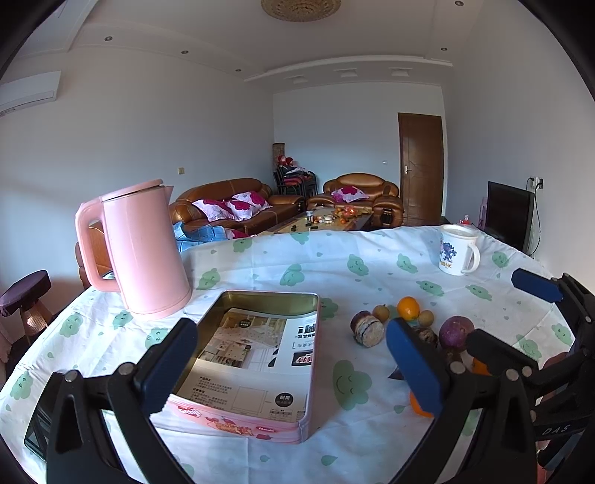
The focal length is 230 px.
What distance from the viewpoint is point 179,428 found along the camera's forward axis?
0.520ft

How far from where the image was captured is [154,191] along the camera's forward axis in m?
0.31

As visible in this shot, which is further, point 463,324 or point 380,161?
point 380,161

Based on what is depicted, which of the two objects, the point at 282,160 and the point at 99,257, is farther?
the point at 282,160

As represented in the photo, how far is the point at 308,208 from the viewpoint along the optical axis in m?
3.56

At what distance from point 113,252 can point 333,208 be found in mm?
2490

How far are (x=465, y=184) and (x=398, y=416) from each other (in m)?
3.70

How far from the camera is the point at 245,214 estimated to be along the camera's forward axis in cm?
270.2

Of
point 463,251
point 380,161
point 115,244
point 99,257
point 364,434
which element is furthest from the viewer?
point 380,161

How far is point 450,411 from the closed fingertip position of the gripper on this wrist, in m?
0.10

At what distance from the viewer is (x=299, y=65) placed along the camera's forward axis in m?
2.83

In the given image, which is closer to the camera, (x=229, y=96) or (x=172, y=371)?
(x=172, y=371)

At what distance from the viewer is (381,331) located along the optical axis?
10.56 inches

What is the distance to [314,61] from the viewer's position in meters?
2.73

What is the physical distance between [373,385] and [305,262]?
31.1 centimetres

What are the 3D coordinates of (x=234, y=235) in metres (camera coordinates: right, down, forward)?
(-0.430, -0.143, 1.687)

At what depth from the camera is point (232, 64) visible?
8.498 feet

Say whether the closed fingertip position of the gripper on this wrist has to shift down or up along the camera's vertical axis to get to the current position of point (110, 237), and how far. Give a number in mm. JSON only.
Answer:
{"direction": "up", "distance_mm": 63}

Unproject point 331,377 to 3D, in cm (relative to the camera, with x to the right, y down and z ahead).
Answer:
(4.6, 13.9, 22.8)

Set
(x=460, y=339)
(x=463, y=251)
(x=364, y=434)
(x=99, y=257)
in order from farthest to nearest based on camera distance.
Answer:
(x=99, y=257), (x=463, y=251), (x=460, y=339), (x=364, y=434)

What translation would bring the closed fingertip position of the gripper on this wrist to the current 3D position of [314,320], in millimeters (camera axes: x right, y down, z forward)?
(34, 62, 191)

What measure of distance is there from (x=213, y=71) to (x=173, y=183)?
2027 mm

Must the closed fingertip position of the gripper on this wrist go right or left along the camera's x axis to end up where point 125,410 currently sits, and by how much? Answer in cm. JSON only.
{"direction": "left", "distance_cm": 5.0}

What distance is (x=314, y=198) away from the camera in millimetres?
3577

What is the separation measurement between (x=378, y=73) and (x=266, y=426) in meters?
4.58

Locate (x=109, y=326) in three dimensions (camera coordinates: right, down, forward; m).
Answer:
(-0.330, 0.130, 0.298)

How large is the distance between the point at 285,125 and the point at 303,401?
4960mm
